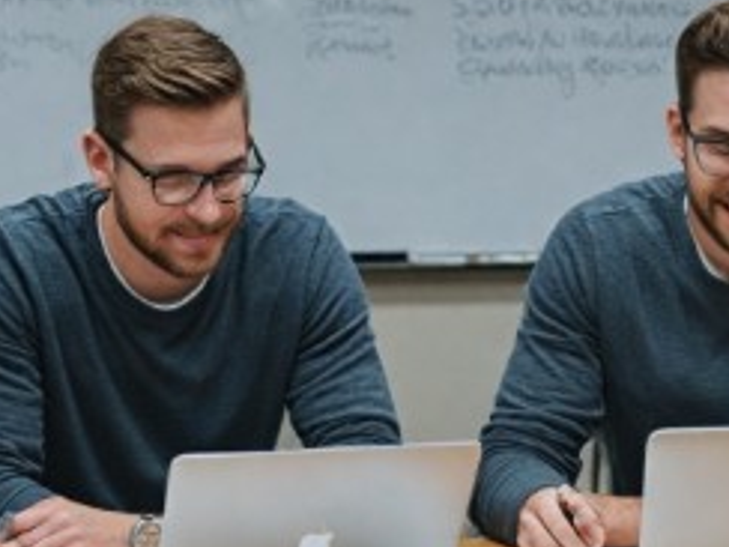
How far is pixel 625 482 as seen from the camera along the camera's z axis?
101 inches

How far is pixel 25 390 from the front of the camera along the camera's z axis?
7.82ft

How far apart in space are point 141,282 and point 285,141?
1.70m

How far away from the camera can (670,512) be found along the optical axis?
5.45ft

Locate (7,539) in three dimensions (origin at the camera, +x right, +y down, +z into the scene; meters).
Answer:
(-0.37, 0.27, 2.12)

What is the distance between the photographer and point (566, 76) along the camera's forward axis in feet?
14.0

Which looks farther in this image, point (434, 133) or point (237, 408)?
point (434, 133)

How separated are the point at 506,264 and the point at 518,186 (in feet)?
0.54

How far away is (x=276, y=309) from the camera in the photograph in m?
2.50

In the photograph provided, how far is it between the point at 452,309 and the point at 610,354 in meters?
1.77

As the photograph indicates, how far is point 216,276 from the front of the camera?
2.49 metres

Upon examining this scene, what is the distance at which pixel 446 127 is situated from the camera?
4.21 metres

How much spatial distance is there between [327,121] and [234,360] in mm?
1709

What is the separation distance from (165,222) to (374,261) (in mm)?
1851

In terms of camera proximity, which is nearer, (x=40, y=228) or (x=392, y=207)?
(x=40, y=228)

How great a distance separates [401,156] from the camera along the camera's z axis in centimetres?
419

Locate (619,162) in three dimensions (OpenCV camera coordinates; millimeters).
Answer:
(546, -237, 4303)

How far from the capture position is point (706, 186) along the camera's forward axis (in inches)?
95.4

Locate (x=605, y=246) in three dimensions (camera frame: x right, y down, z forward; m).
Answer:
(0.30, -0.03, 2.51)

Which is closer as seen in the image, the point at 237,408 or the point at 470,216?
the point at 237,408

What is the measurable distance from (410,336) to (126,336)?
1.84 meters

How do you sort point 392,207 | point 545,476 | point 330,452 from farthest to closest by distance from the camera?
point 392,207
point 545,476
point 330,452

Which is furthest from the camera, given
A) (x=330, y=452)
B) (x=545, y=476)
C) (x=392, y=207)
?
(x=392, y=207)
